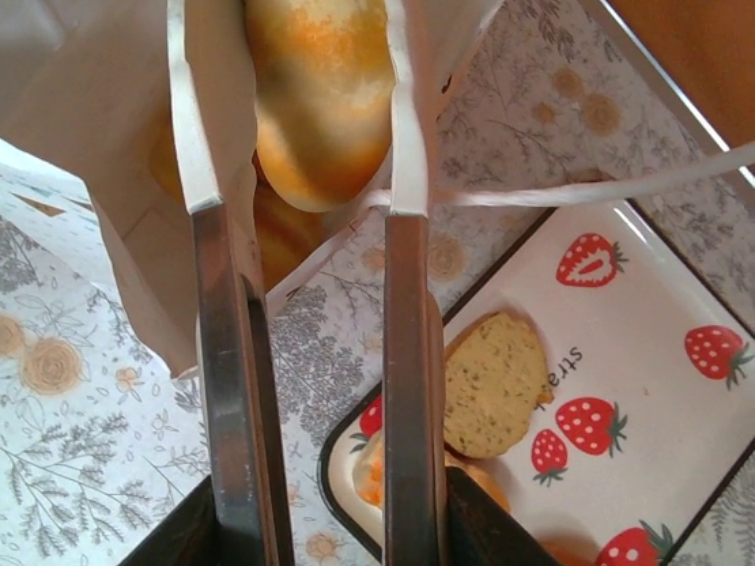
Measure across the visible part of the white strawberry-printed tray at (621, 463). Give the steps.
True size: about 26.7 cm
Opposite edges: (487, 275), (711, 499)
Size in the image = sqrt((711 - 487)^2 + (499 - 275)^2) = 317 px
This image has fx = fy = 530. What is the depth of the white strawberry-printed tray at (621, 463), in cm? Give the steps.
Distance from the camera = focal length * true size / size in the image = 530 * 26.7 / 317 = 44.6 cm
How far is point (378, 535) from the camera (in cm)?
38.6
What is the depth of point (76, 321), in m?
0.376
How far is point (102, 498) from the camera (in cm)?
36.7
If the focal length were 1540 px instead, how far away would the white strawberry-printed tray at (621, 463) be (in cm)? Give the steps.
Distance from the camera = focal length * true size / size in the image = 1540 * 26.7 / 317 = 129.7 cm
